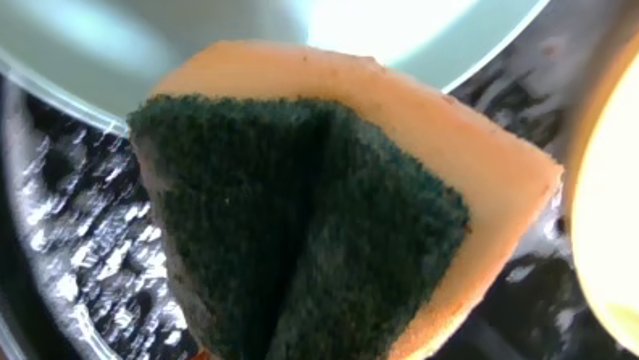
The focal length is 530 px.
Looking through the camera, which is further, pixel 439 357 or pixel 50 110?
pixel 439 357

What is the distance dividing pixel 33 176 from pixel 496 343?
19.5 cm

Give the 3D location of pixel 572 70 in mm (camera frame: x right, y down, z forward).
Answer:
(86, -37, 188)

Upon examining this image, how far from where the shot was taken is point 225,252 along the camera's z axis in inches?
2.88

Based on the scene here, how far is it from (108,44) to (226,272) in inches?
3.60

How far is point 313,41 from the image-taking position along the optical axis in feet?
0.521

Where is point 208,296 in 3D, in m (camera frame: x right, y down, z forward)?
(-0.016, 0.017, 0.074)

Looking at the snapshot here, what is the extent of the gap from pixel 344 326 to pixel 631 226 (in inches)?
7.63

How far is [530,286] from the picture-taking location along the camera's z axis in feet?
0.730

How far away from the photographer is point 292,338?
7.4cm

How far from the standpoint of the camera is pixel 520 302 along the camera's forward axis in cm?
22.4

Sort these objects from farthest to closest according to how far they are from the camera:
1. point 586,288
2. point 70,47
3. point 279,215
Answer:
1. point 586,288
2. point 70,47
3. point 279,215

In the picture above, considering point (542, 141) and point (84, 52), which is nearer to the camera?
point (84, 52)

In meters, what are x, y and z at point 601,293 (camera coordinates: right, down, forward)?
(0.117, 0.048, 0.227)

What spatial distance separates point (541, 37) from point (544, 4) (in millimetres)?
18

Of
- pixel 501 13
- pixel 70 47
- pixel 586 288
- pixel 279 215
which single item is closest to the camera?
pixel 279 215

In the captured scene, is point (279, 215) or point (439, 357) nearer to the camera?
point (279, 215)

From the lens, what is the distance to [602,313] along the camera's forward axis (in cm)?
22.4

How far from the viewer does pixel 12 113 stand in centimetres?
14.7

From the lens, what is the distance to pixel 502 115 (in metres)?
0.189

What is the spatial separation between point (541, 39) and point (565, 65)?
0.014 m

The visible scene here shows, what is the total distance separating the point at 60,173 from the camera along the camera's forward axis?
6.21 inches

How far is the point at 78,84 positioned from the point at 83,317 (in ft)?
0.294
